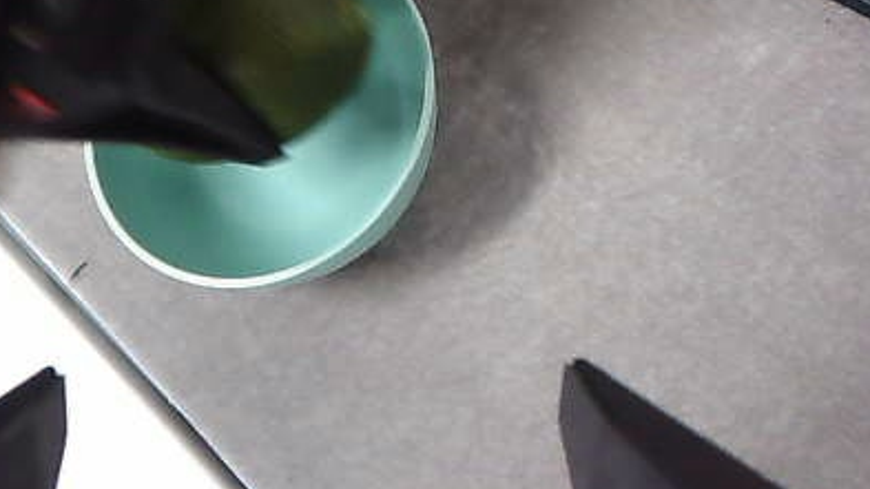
The teal bowl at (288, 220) lies at roughly 14.0 inches from the camera.
The side-to-side move that centers the gripper on the teal bowl is 0.3 inches to the left.
